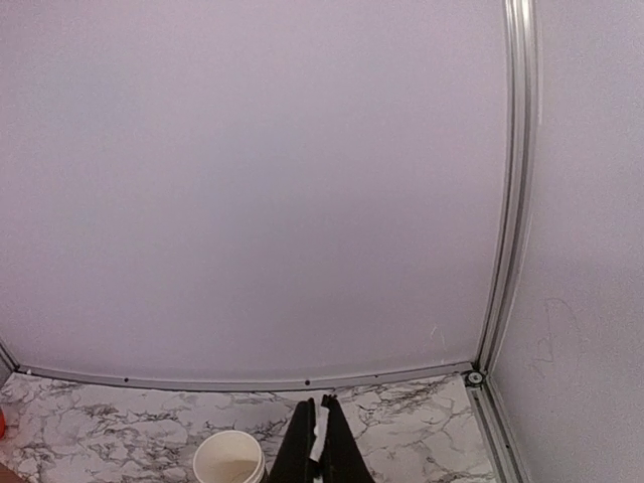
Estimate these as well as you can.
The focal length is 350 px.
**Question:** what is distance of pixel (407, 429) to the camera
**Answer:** approx. 0.491 metres

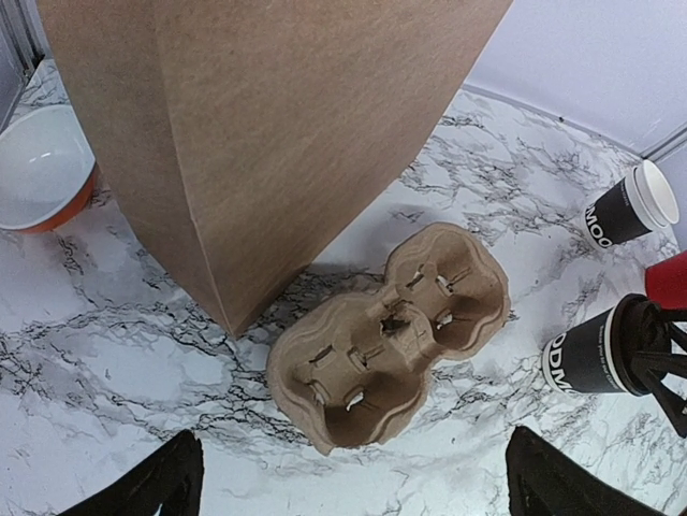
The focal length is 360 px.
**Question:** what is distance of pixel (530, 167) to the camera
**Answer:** approx. 0.440 metres

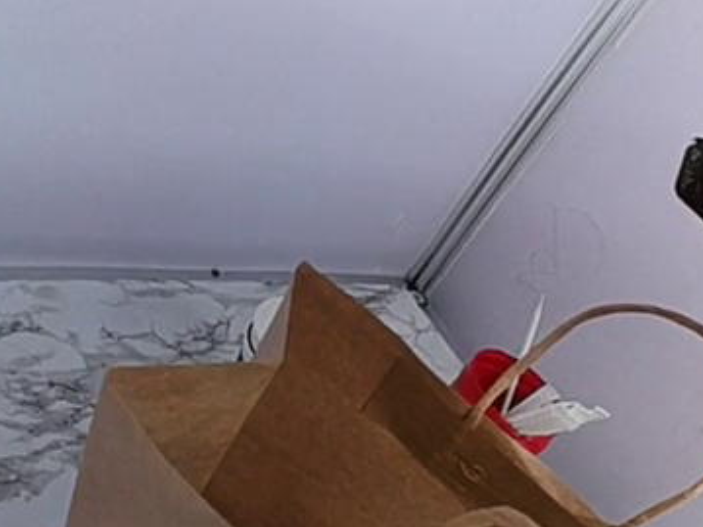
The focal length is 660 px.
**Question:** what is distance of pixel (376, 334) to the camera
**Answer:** approx. 0.257 metres

